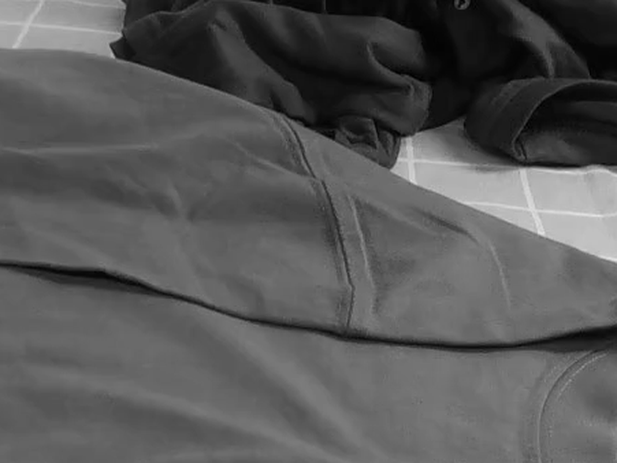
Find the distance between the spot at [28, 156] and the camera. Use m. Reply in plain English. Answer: It's about 0.50 m away.
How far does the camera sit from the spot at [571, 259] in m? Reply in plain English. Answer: I'd estimate 0.50 m.
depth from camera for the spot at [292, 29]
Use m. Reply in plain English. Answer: I'd say 0.55 m.
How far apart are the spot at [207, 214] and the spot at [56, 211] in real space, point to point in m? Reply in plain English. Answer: About 0.06 m apart.
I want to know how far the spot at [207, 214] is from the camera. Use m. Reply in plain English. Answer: 0.50 m, roughly.
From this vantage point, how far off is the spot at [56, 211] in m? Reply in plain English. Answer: Roughly 0.50 m from the viewpoint.
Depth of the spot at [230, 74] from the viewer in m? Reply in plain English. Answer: It's about 0.54 m away.
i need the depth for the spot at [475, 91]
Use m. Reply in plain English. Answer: Roughly 0.58 m from the viewpoint.
